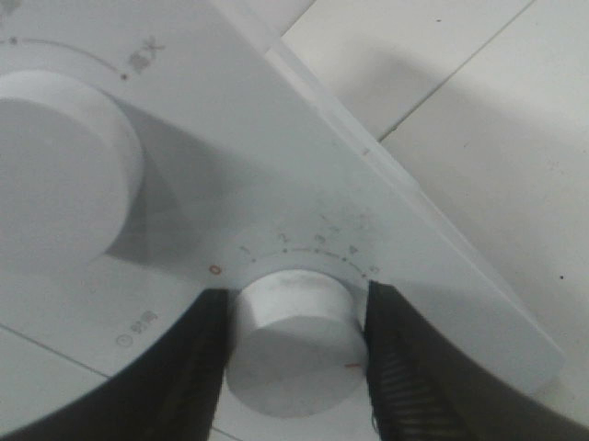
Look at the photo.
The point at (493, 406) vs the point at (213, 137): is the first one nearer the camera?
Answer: yes
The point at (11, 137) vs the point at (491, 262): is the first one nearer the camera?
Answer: yes
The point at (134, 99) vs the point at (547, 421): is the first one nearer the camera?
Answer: no
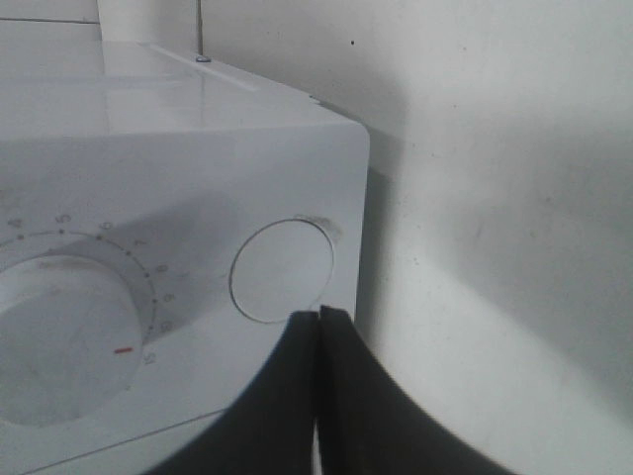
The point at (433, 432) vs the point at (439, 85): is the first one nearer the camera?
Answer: yes
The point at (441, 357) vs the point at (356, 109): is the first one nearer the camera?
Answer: yes
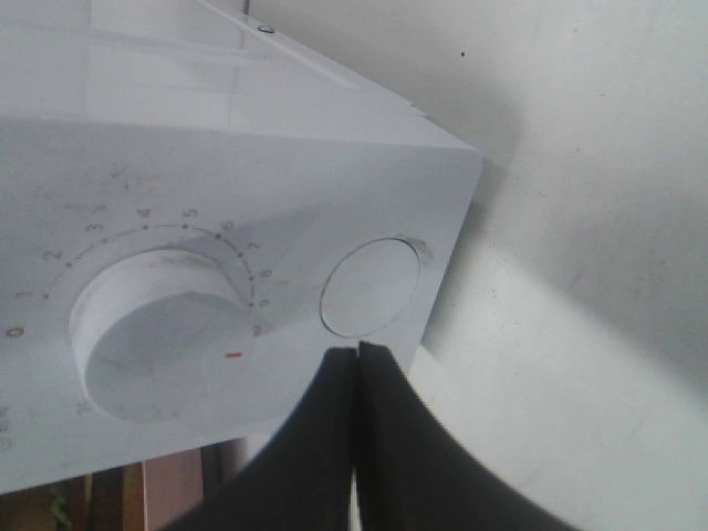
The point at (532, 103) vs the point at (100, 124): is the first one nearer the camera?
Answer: no
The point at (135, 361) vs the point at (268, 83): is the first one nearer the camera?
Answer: yes
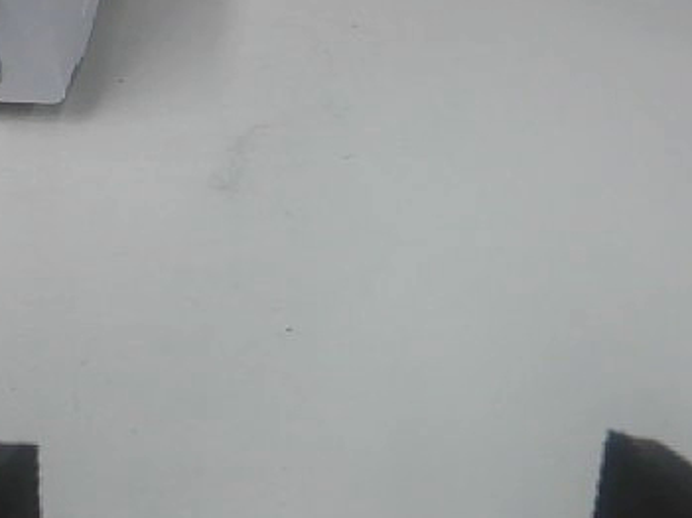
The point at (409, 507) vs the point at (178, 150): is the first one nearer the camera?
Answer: yes
